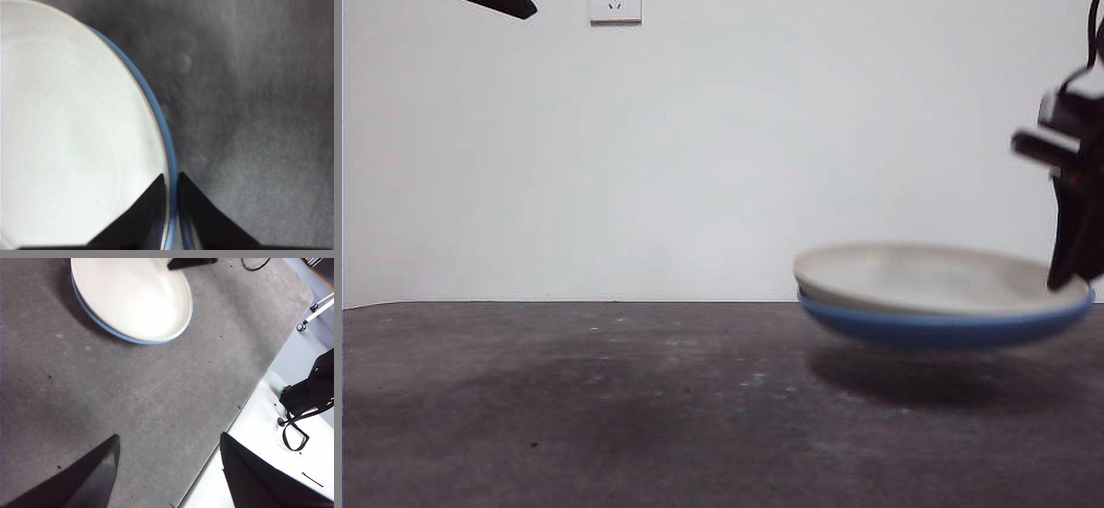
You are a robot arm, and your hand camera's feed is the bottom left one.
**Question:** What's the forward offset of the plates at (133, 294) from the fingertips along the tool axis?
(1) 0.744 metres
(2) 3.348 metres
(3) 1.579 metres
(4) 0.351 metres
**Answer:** (4) 0.351 metres

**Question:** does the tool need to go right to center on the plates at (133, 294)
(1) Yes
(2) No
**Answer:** (2) No

